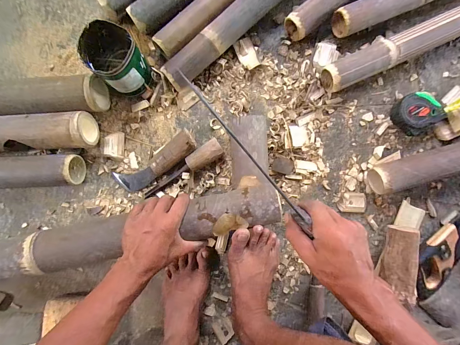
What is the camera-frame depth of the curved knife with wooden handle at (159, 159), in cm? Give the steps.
Opposite edges: (120, 185), (193, 141)
Actual size across the line of sight ≈ 18.5 cm
Size in pixels = sqrt((193 - 120)^2 + (185 - 141)^2) = 85 px
Focal length ≈ 240 px
Distance from the camera = focal length * actual size / size in pixels = 240 * 18.5 / 85 = 52.2 cm
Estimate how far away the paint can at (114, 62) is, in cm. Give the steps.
Opposite edges: (83, 29), (149, 84)
Actual size across the line of sight ≈ 17.3 cm
Size in pixels = sqrt((149 - 83)^2 + (84 - 29)^2) = 86 px
Distance from the camera = focal length * actual size / size in pixels = 240 * 17.3 / 86 = 48.3 cm
